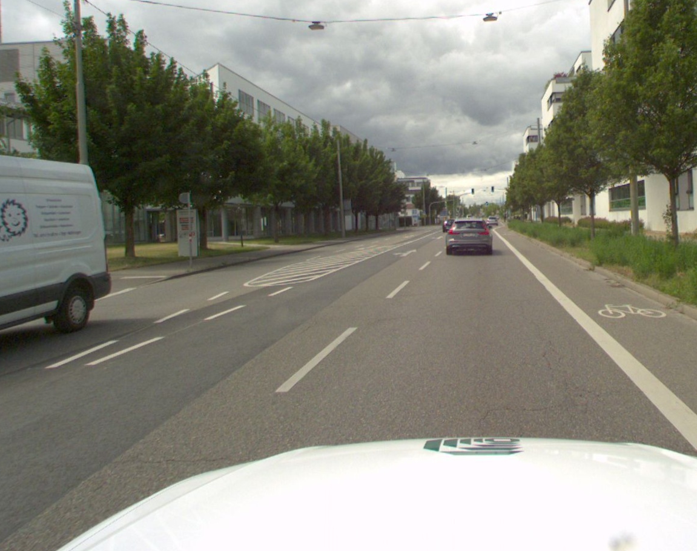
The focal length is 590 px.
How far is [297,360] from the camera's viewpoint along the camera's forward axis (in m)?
6.68

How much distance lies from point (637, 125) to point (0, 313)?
40.8 ft

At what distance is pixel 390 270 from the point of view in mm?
17047

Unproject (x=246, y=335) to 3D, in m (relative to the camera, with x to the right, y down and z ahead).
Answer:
(-1.31, 0.77, 8.55)

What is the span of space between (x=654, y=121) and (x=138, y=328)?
11966mm

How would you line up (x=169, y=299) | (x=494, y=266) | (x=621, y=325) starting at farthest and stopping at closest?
1. (x=494, y=266)
2. (x=169, y=299)
3. (x=621, y=325)

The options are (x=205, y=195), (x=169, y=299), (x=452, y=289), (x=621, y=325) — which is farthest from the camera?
(x=205, y=195)

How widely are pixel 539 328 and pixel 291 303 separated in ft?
16.9

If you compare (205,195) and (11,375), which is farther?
(205,195)

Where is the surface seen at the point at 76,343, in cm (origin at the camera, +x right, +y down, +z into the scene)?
(-370, 88, 935)

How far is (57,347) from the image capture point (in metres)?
9.12

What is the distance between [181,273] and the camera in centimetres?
2237

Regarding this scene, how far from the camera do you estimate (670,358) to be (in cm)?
562

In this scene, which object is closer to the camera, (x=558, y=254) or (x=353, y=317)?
(x=353, y=317)

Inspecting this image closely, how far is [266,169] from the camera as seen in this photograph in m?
35.7

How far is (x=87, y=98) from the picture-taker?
85.1 ft

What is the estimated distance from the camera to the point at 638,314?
26.5ft

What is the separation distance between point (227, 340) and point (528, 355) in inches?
157

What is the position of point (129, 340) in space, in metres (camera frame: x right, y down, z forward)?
(-2.92, 0.85, 9.04)

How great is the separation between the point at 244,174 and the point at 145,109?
9.87 meters

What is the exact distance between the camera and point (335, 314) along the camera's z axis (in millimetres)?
9581

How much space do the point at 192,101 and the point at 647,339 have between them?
26.4 meters

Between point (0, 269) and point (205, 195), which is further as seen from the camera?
point (205, 195)
